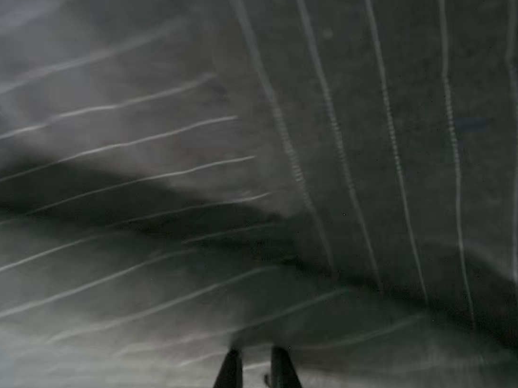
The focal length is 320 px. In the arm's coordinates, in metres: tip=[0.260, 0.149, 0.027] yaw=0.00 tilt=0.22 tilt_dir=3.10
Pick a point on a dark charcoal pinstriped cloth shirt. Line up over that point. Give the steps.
Dark charcoal pinstriped cloth shirt: pixel (158, 135)
Going straight down, the gripper lands at: (250, 356)
Error right in the picture ≈ -0.026 m
Error up in the picture ≈ 0.061 m
Picture right, in the arm's axes = (cos(yaw), sin(yaw)) = (cos(0.00), sin(0.00)) = (1.000, 0.000)
Picture up, in the arm's axes = (-sin(yaw), cos(yaw)) = (0.000, 1.000)
Move = error right × picture right + error up × picture up = -0.026 × (1.000, 0.000) + 0.061 × (0.000, 1.000) = (-0.026, 0.061) m
Goal = tip + move = (0.260, 0.149) + (-0.026, 0.061) = (0.234, 0.210) m
Distance to move = √((-0.026)² + 0.061²) = 0.066 m
Already lined up (within 0.02 m)? 0.066 ≥ 0.02, so no
